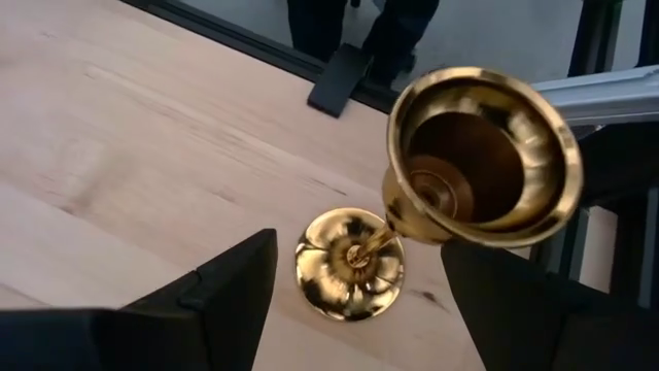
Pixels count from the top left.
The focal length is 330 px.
nearer of the spot at pixel x=320, y=93 and the spot at pixel x=202, y=228: the spot at pixel x=202, y=228
the spot at pixel x=411, y=319 observed depth: 200 millimetres
the spot at pixel x=151, y=111 distance from lens: 229 millimetres
the spot at pixel x=249, y=157 z distance from camera: 225 millimetres
distance camera to the spot at pixel x=623, y=24: 277 millimetres
distance from camera to the spot at pixel x=5, y=159: 208 millimetres
distance the spot at pixel x=5, y=159 to the spot at pixel x=411, y=319: 271 millimetres
the spot at pixel x=249, y=157 to the spot at pixel x=320, y=93 straight line: 68 millimetres
